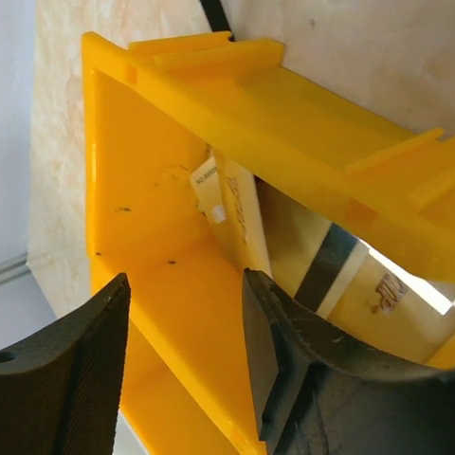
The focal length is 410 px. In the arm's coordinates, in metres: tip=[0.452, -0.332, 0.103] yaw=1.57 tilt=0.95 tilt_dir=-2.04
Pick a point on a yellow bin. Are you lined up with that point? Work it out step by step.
Yellow bin: at (189, 92)
Where the gripper would land if lowered straight down: (300, 229)
Error right in the image ≈ -0.002 m
Error up in the image ≈ 0.065 m
Image right, in the arm's axes = (cos(yaw), sin(yaw)) = (cos(1.57), sin(1.57)) = (0.001, 1.000)
Image up, in the arm's axes = (-sin(yaw), cos(yaw)) = (-1.000, 0.001)
Move = error right × image right + error up × image up = -0.002 × (0.001, 1.000) + 0.065 × (-1.000, 0.001) = (-0.065, -0.002) m
Goal = tip + move = (0.452, -0.332) + (-0.065, -0.002) = (0.387, -0.334) m
Length of the move = √((-0.065)² + (-0.002)²) = 0.065 m
Lined up (within 0.02 m)? 0.065 ≥ 0.02, so no
